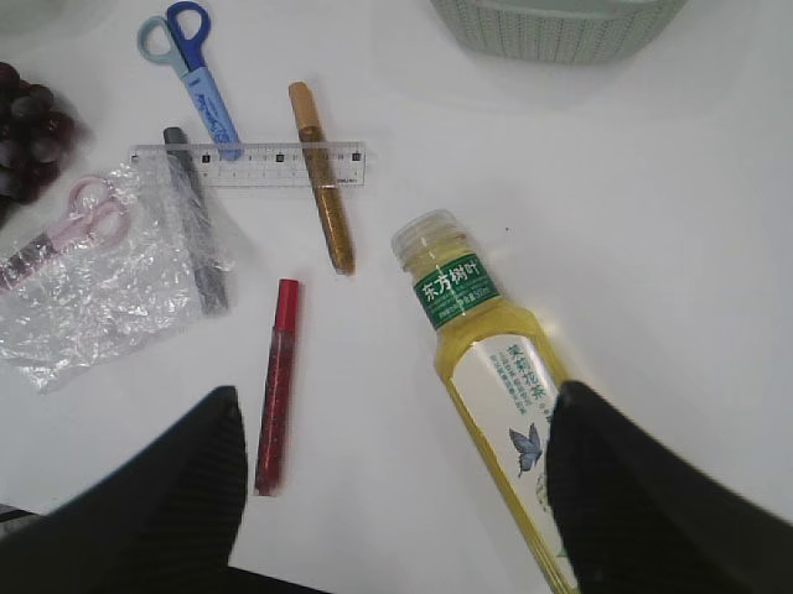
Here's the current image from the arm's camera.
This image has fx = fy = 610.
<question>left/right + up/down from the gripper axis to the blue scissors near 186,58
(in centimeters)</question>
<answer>The sideways and vertical offset from the gripper's axis to the blue scissors near 186,58 is 13.5 centimeters to the left and 3.3 centimeters up.</answer>
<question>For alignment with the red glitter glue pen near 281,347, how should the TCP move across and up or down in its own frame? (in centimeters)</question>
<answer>Go 6.4 centimeters to the left and 12.2 centimeters down.</answer>
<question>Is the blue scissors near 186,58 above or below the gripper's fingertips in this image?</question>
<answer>The blue scissors near 186,58 appears above the gripper's fingertips in the image.</answer>
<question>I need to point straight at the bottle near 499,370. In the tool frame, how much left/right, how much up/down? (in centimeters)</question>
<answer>Aligning the claw with the bottle near 499,370 in gripper coordinates takes 5.5 centimeters to the right and 9.3 centimeters down.</answer>
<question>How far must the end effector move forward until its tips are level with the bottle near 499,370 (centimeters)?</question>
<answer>The bottle near 499,370: 15.0 centimeters.</answer>
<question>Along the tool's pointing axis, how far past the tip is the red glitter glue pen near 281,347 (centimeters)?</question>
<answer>Something like 22.3 centimeters.</answer>
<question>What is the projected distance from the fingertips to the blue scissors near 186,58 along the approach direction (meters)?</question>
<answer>Approximately 0.350 meters.</answer>
